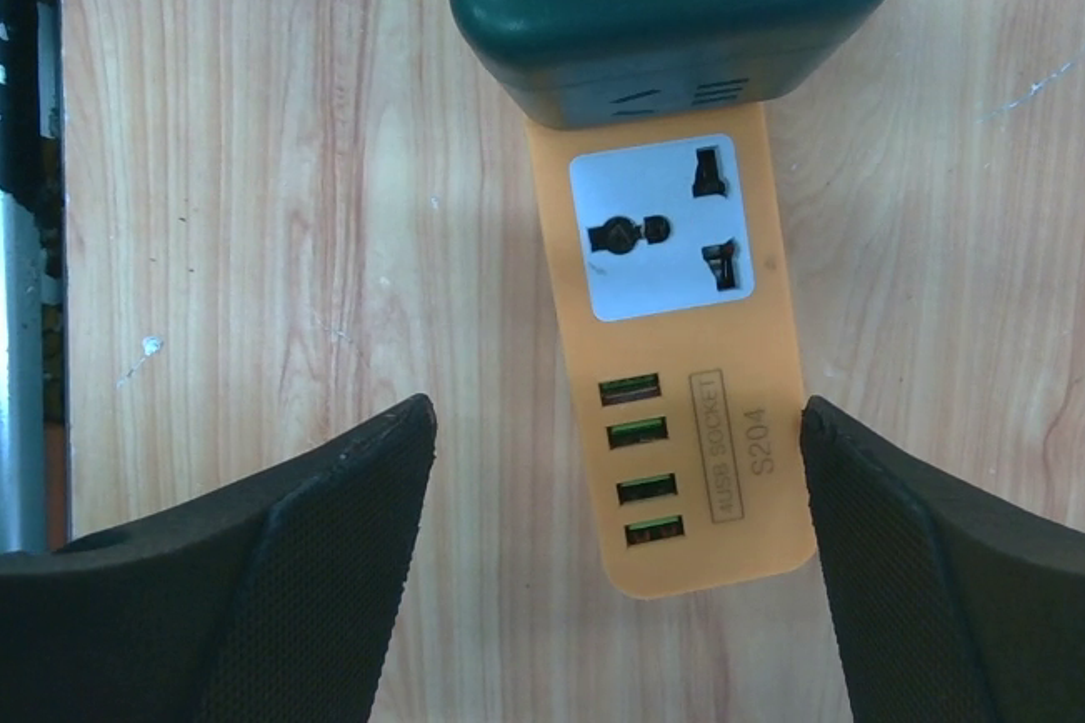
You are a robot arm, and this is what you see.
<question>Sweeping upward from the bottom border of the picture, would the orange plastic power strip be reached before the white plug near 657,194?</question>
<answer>yes</answer>
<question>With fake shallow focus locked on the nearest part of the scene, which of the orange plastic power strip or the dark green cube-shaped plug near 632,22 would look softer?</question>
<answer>the orange plastic power strip</answer>
